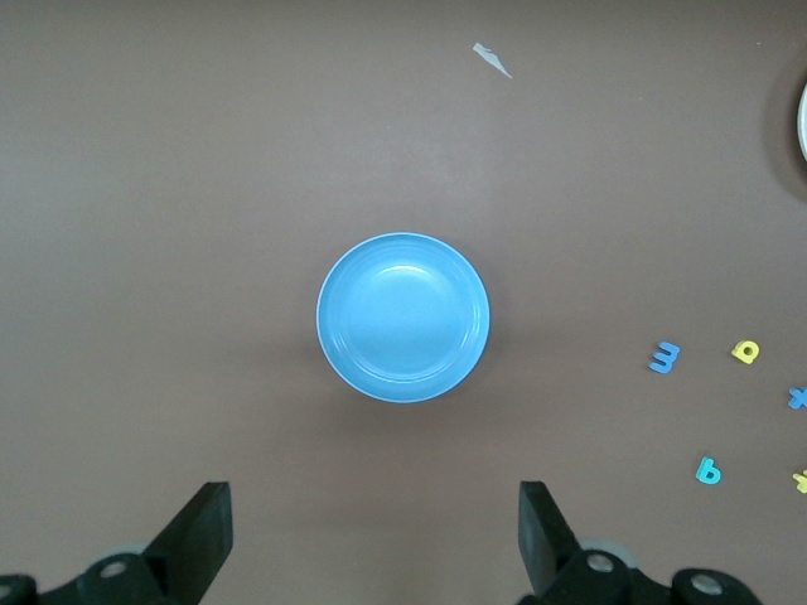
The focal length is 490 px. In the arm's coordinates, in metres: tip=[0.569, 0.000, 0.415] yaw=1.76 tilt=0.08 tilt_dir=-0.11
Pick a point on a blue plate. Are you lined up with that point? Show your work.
Blue plate: pixel (401, 319)
Going straight down, the gripper lands at: (407, 301)
Error right in the image: about -0.007 m
Error up in the image: about -0.021 m
Image right, in the arm's axes = (cos(yaw), sin(yaw)) = (cos(1.76), sin(1.76)) = (-0.188, 0.982)
Image up, in the arm's axes = (-sin(yaw), cos(yaw)) = (-0.982, -0.188)
Move = error right * image right + error up * image up = -0.007 * (-0.188, 0.982) + (-0.021) * (-0.982, -0.188) = (0.022, -0.003) m
New position = tip + move = (0.569, 0.000) + (0.022, -0.003) = (0.591, -0.003) m
Length of the move = sqrt(0.022^2 + (-0.003)^2) = 0.022 m
Lined up (within 0.02 m)? 0.022 >= 0.02, so no
